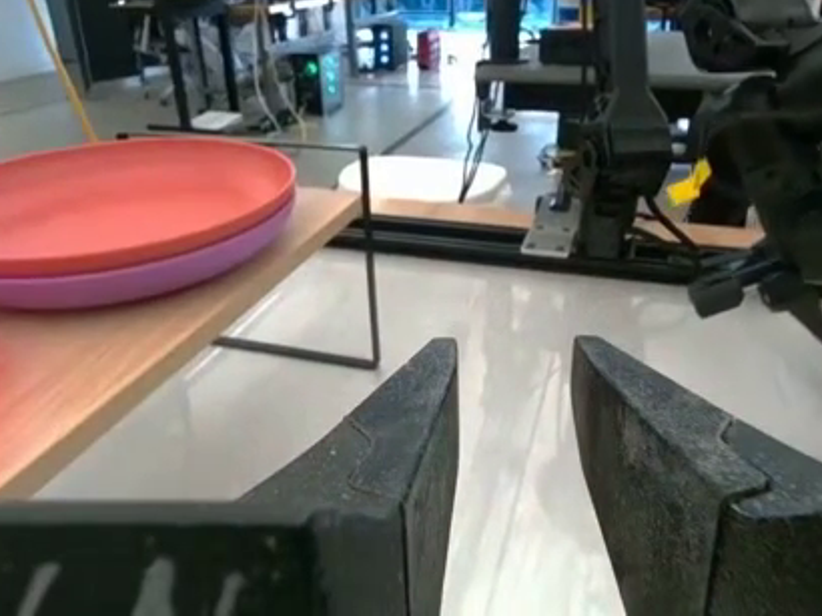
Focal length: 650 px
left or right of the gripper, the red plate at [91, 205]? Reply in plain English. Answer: Confirmed: left.
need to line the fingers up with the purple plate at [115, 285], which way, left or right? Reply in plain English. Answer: My answer: left.
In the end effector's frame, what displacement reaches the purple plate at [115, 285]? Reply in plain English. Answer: Move the gripper 16.4 cm to the left, 5.4 cm down and 17.3 cm forward.
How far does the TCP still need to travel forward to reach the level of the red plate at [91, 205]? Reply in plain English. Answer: The red plate at [91, 205]: 30.0 cm.
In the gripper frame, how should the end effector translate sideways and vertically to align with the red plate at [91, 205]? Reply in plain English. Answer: The sideways and vertical offset from the gripper's axis to the red plate at [91, 205] is 24.3 cm to the left and 5.1 cm down.
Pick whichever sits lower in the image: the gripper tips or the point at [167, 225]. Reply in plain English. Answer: In the image, the gripper tips appear lower than the point at [167, 225].
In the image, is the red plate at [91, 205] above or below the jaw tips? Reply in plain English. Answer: The red plate at [91, 205] appears above the jaw tips in the image.
